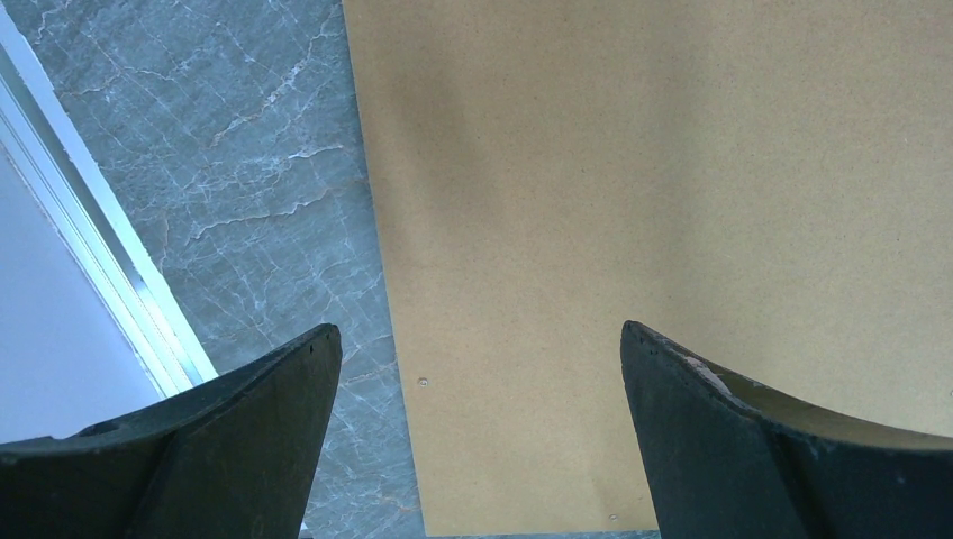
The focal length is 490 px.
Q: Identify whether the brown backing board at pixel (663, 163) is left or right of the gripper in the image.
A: right
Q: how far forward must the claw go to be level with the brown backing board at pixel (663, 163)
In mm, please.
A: about 89 mm
